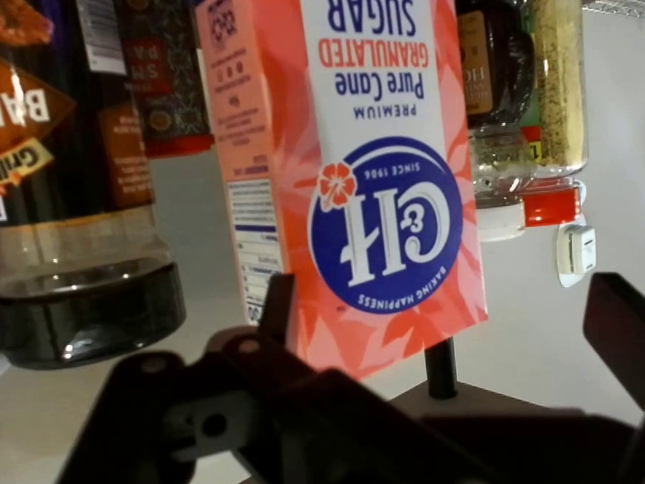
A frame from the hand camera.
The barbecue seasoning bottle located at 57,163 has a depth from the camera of 154 mm.
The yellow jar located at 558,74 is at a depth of 312 mm.
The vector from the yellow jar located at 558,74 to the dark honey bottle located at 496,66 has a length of 59 mm.
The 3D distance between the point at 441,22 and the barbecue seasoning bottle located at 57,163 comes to 145 mm.
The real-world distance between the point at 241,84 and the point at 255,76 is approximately 10 mm.
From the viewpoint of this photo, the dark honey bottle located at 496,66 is 278 mm away.
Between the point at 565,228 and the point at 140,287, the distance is 960 mm.
